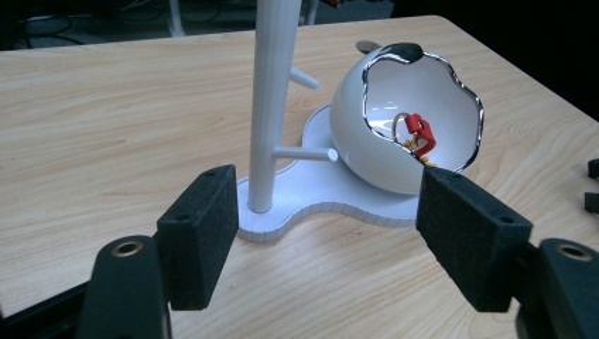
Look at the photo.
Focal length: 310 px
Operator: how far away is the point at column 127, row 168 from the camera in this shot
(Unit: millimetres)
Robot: Somewhere near 273mm.
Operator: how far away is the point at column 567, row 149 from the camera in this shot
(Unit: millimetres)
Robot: Somewhere near 408mm.
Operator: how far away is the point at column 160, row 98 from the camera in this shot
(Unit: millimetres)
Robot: Somewhere near 337mm.
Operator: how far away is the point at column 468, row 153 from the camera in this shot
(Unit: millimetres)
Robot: Somewhere near 263mm.
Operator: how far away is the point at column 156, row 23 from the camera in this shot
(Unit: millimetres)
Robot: Somewhere near 1645mm.
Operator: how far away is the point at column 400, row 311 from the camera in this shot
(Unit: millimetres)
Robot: Somewhere near 235mm.
